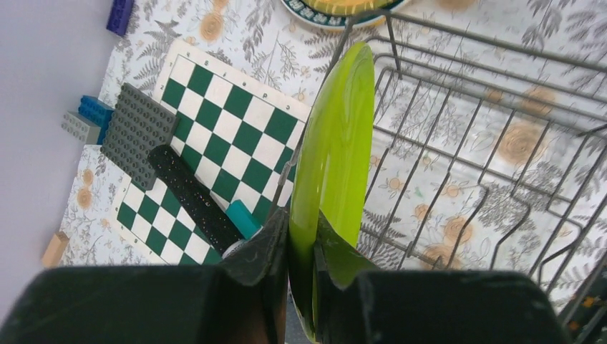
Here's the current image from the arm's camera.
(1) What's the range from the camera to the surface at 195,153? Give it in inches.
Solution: 17.8in
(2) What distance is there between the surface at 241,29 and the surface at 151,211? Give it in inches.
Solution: 12.3in
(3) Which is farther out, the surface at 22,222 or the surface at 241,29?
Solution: the surface at 22,222
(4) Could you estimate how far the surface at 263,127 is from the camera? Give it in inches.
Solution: 16.0in
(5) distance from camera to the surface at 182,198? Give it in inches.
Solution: 16.5in
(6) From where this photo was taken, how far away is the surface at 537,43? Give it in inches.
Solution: 11.6in
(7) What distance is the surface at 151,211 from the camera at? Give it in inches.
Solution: 19.3in
